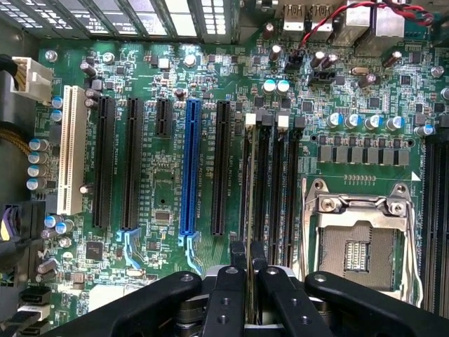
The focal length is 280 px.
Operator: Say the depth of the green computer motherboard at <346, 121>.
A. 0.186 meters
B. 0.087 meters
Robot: A
